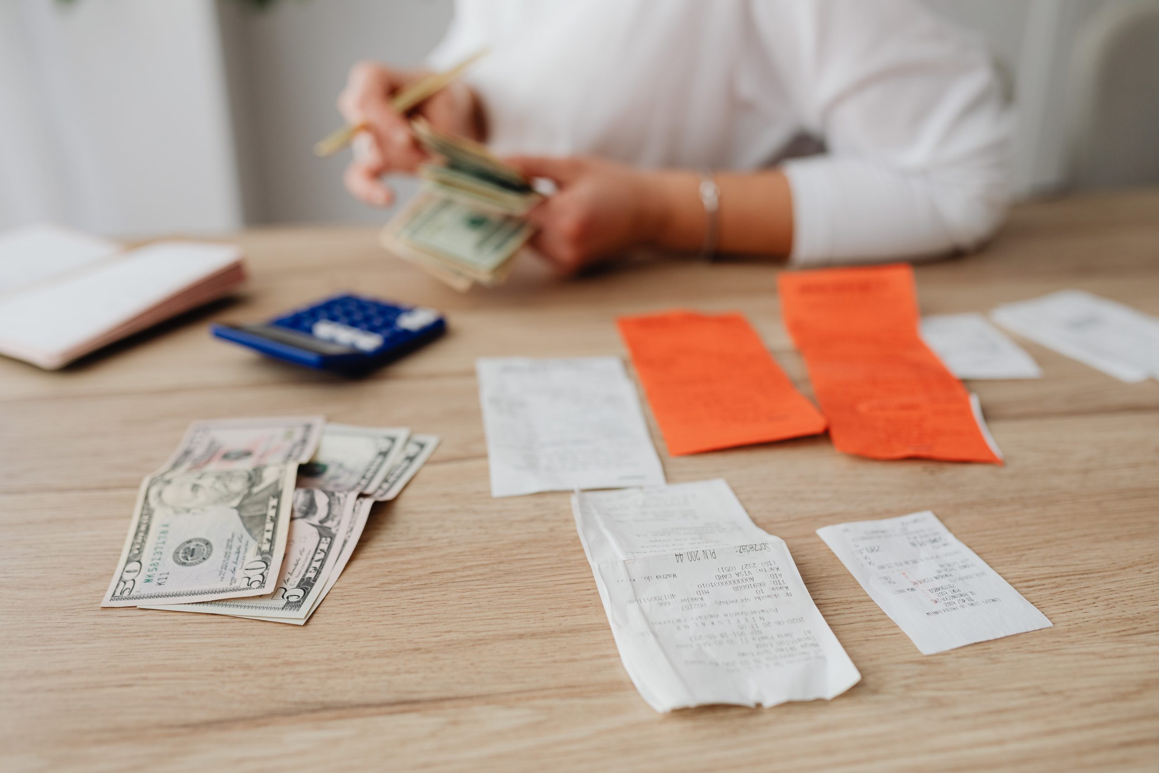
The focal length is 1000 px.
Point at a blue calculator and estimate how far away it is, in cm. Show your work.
Pixel: (340, 333)
Edges: (219, 338), (444, 328)
Apparent span = √((444 - 219)² + (338 - 328)²) = 225 px
Physical span ≈ 10.8 cm
Depth = focal length × physical span / apparent span = 1000 × 10.8 / 225 = 48.0 cm
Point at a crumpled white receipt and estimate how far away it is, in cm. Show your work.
Pixel: (706, 600)
Edges: (576, 492), (829, 698)
Apparent span = √((829 - 576)² + (698 - 492)²) = 326 px
Physical span ≈ 10.7 cm
Depth = focal length × physical span / apparent span = 1000 × 10.7 / 326 = 32.8 cm
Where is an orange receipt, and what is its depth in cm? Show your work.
Pixel: (878, 366)
Edges: (802, 271), (953, 459)
Apparent span = √((953 - 802)² + (459 - 271)²) = 241 px
Physical span ≈ 11.4 cm
Depth = focal length × physical span / apparent span = 1000 × 11.4 / 241 = 47.3 cm
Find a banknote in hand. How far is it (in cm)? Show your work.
Pixel: (462, 213)
Edges: (460, 138), (466, 289)
Apparent span = √((466 - 460)² + (289 - 138)²) = 151 px
Physical span ≈ 8.3 cm
Depth = focal length × physical span / apparent span = 1000 × 8.3 / 151 = 55.0 cm
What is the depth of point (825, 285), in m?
0.550
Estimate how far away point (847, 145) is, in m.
0.630
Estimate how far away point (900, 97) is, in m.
0.597
